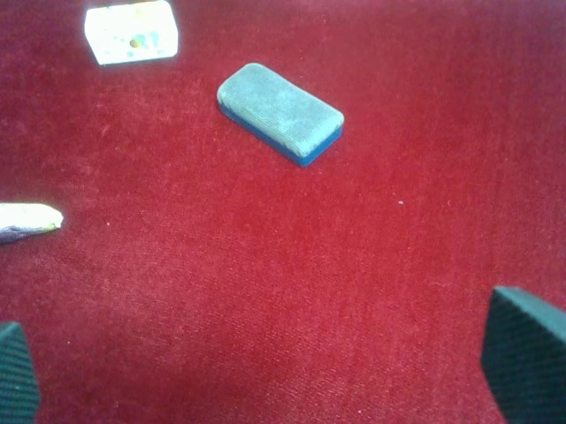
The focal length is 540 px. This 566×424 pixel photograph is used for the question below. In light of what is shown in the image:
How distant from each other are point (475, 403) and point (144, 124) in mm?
363

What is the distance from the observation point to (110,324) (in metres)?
0.394

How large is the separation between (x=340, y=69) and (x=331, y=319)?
26.5 centimetres

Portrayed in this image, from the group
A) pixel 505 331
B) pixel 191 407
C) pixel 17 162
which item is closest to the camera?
pixel 505 331

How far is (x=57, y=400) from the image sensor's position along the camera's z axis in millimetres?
365

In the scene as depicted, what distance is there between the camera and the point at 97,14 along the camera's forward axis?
535 millimetres

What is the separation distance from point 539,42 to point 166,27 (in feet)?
1.211

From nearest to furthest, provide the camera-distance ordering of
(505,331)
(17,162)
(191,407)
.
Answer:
(505,331)
(191,407)
(17,162)

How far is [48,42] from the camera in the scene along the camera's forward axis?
1.913 ft

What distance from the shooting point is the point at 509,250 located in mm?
408

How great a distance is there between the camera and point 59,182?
0.472 metres

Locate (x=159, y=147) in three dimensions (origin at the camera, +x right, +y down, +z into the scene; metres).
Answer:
(-0.116, -0.069, 0.489)

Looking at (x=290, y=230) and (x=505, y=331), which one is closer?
(x=505, y=331)

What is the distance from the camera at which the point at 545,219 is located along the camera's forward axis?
0.422 meters

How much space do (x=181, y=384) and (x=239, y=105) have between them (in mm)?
243

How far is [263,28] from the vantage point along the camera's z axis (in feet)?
1.900

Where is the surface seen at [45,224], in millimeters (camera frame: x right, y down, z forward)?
(-194, 1, 436)

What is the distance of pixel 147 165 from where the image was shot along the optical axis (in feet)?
1.566

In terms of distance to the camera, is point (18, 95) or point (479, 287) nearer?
point (479, 287)

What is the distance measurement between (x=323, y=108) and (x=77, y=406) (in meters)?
0.295

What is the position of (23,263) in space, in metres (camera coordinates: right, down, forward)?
(-0.207, 0.032, 0.427)

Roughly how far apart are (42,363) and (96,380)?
43 mm
